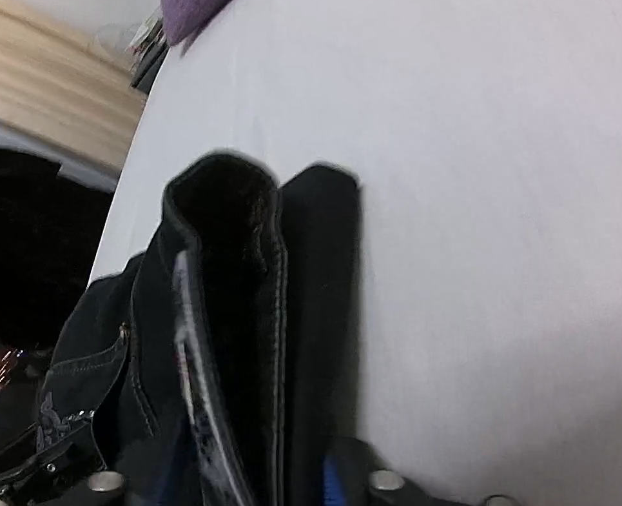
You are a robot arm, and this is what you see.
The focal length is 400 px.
Quick one: depth of the surface at (522, 488)? A rough figure will do. Answer: 0.07 metres
What's the distance to the surface at (41, 210) from the camera position? A rough figure will do. Answer: 0.98 metres
how far is it the surface at (522, 488) to the surface at (289, 338)
A rough figure will do. Answer: 0.08 metres
Depth-wise, the surface at (20, 163) or the surface at (289, 338): which comes first? Answer: the surface at (289, 338)
What's the distance to the surface at (40, 172) from the camera position? A rough figure will do. Answer: 1.02 metres
What's the z-distance of the surface at (420, 371) from the camera? A rough figure will do. Answer: 0.10 metres
Say how far the surface at (420, 371) is from the surface at (20, 163). A rough figure will do. Answer: 1.33 metres
What is the direct line distance between the surface at (40, 172) and the surface at (41, 210)? A rough figure will do. Answer: 0.14 metres
